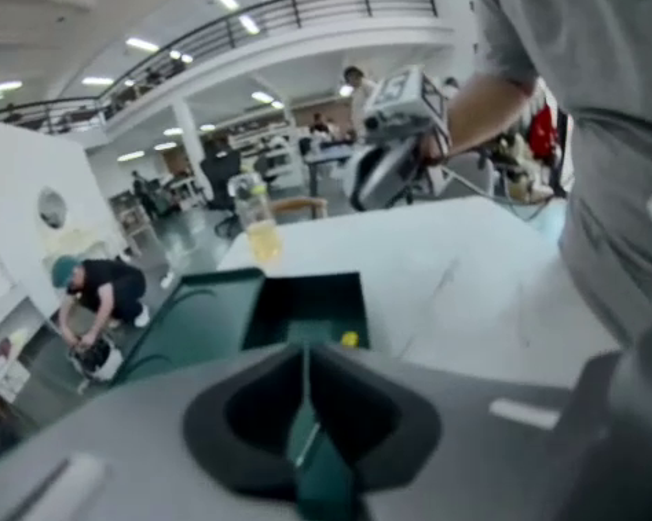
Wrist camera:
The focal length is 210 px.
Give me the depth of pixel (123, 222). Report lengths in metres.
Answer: 2.842
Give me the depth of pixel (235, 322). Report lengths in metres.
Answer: 0.202
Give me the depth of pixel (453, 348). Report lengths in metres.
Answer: 0.213
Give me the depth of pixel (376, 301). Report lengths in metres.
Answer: 0.292
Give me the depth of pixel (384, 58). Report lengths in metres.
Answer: 3.029
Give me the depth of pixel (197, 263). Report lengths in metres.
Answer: 2.014
